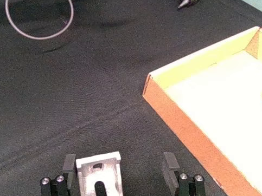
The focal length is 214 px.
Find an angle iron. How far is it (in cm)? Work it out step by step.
Location: (97, 179)
Edges: (79, 184), (121, 177)
Apparent span = √((121 - 79)² + (184 - 177)²) = 43 px
True span ≈ 3.6 cm
Depth = focal length × true span / apparent span = 214 × 3.6 / 43 = 17.9 cm
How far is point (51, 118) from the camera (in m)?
0.234
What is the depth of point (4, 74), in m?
0.269
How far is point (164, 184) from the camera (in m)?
0.198
